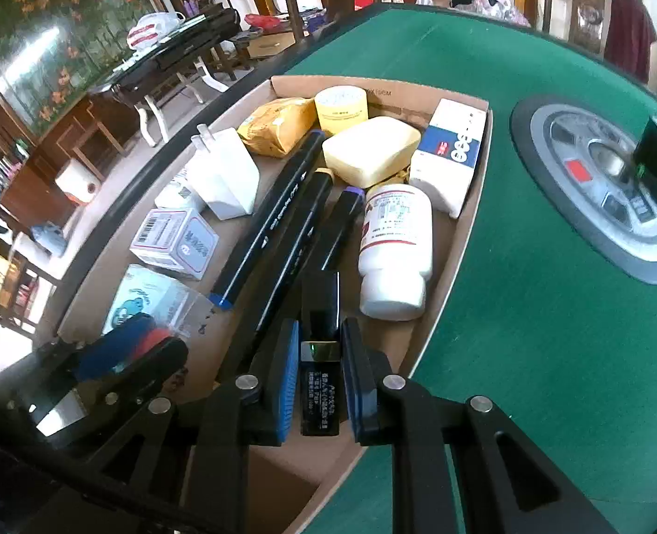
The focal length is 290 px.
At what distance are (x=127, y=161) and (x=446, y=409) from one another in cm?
236.2

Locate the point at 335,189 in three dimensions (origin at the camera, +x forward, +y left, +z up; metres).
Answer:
(0.169, -0.004, 0.046)

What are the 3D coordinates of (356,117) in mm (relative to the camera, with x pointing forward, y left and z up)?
(178, -20, 102)

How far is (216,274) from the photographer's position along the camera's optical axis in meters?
0.161

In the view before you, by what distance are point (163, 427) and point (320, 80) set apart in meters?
0.243

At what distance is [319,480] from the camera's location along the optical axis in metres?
0.102

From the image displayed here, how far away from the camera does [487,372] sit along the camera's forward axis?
0.113 meters

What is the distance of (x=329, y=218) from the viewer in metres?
0.149

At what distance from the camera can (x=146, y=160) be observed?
1582mm

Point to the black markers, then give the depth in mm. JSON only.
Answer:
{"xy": [278, 213], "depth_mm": 156}

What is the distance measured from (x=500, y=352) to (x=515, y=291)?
3.3 cm

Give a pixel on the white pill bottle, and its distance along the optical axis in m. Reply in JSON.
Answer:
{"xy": [396, 248], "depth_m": 0.115}

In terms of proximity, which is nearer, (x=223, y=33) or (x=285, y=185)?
(x=285, y=185)

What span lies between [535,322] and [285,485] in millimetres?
143

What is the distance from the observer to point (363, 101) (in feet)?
0.571

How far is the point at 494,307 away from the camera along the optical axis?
126mm

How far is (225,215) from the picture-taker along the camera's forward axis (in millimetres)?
173

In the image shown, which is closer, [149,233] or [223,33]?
[149,233]

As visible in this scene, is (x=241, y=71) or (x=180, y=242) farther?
(x=241, y=71)

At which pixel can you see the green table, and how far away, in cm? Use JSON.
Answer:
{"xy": [542, 323], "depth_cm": 11.5}

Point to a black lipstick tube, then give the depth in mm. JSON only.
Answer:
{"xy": [319, 346], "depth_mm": 97}
